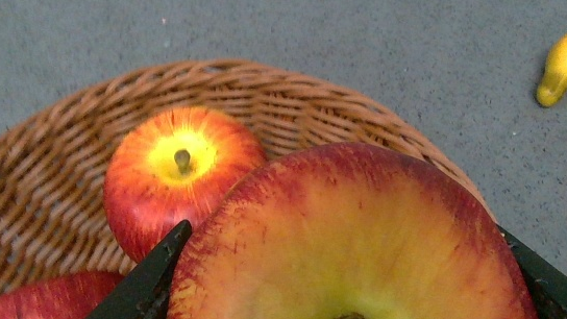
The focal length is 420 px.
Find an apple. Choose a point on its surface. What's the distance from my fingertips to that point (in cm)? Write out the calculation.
Where the fingertips would meet: at (326, 227), depth ≈ 10.2 cm
Apple: at (347, 264), depth ≈ 6.6 cm
Ahead = object depth − fingertip depth = 6.6 − 10.2 = -3.6 cm
Right of the fingertips ≈ 0.0 cm
Down from the fingertips ≈ -0.1 cm
Straight-line distance = √(ahead² + right² + down²) = √((-3.6)² + 0.0² + (-0.1)²) = 3.6 cm
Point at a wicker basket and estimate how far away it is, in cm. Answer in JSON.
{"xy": [32, 222], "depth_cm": 18.7}
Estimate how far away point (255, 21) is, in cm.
33.7
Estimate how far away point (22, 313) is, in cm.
12.4
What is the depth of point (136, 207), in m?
0.14
